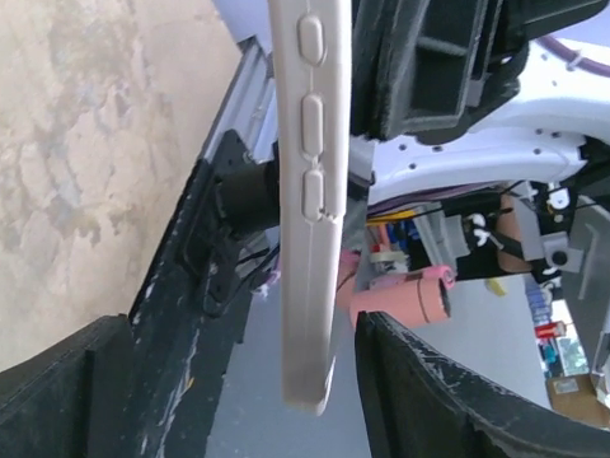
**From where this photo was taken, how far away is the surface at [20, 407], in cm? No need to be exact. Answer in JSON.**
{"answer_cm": 8}

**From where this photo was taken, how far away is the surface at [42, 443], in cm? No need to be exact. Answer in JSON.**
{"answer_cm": 9}

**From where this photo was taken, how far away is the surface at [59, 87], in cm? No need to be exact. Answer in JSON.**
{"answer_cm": 38}

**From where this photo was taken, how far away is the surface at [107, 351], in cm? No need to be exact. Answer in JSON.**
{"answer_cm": 12}

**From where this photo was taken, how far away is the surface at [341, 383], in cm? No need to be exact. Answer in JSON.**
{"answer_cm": 73}

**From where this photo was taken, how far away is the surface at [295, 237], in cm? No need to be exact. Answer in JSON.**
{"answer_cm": 11}

